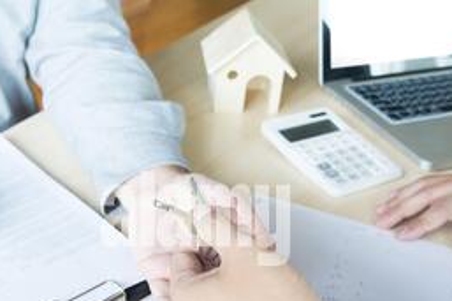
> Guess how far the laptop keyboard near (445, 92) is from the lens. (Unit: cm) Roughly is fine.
87 cm
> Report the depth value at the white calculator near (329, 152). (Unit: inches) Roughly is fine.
31 in
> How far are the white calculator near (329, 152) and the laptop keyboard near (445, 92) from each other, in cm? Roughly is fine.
19 cm
